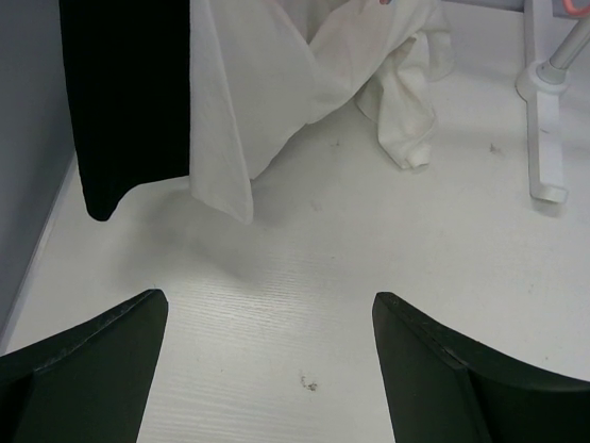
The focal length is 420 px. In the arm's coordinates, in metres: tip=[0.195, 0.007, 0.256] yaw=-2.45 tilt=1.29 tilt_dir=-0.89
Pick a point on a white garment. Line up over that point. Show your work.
White garment: at (281, 58)
Where the gripper would land: (261, 379)
Gap right in the picture ≈ 0.007 m
Gap up in the picture ≈ 0.193 m
Picture right, in the arm's axes = (cos(yaw), sin(yaw)) = (cos(-2.45), sin(-2.45)) = (-0.770, -0.638)
Picture up, in the arm's axes = (-sin(yaw), cos(yaw)) = (0.638, -0.770)
Move = gap right * picture right + gap up * picture up = 0.007 * (-0.770, -0.638) + 0.193 * (0.638, -0.770) = (0.118, -0.153) m
Goal = tip + move = (0.195, 0.007) + (0.118, -0.153) = (0.313, -0.146) m
Distance to move = sqrt(0.118^2 + (-0.153)^2) = 0.193 m
Already lined up (within 0.02 m)? 0.193 >= 0.02, so no
